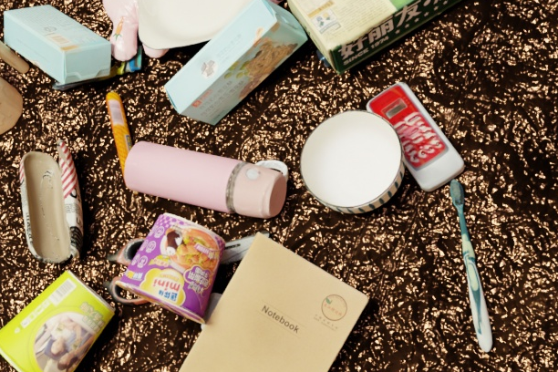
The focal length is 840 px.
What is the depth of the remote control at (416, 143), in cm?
96.1
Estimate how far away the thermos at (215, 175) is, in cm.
102.7
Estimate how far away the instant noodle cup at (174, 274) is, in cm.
96.1
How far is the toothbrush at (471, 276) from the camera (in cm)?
89.0
